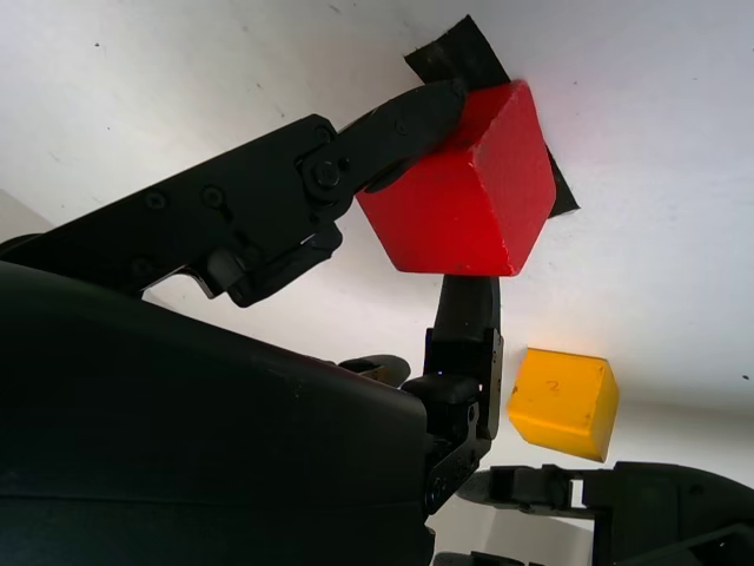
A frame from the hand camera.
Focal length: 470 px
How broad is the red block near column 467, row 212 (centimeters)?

6.6 cm

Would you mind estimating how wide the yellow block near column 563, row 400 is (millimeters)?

62 mm

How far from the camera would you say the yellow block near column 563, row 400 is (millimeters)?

261 mm

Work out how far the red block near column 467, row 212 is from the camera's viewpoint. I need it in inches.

5.0 in

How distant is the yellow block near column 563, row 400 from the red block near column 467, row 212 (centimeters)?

17.7 cm

